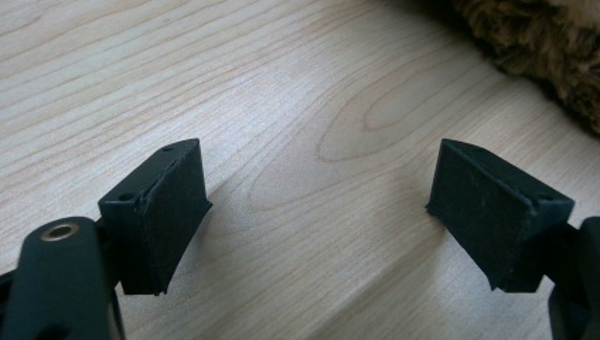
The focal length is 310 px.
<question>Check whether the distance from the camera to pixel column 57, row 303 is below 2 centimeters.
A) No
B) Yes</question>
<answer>A</answer>
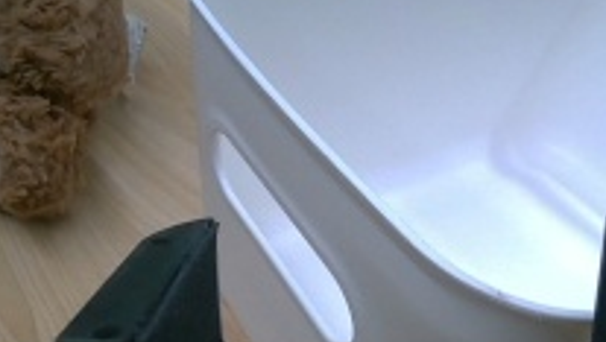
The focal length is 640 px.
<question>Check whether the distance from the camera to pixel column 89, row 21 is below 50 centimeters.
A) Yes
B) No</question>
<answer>A</answer>
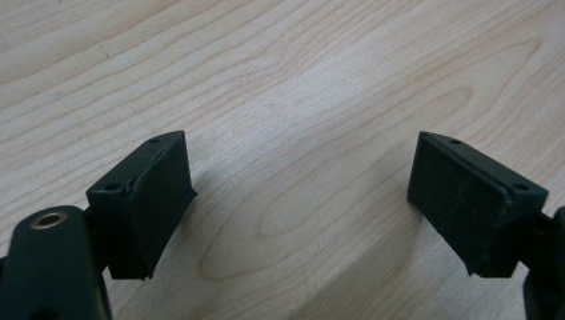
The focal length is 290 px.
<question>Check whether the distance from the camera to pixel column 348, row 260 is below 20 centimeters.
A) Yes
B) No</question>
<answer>A</answer>
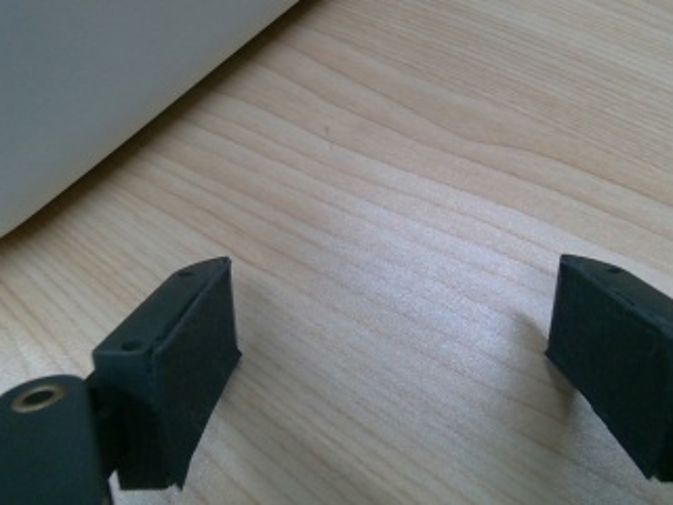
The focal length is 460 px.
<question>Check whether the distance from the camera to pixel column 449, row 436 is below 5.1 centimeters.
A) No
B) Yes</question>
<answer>A</answer>
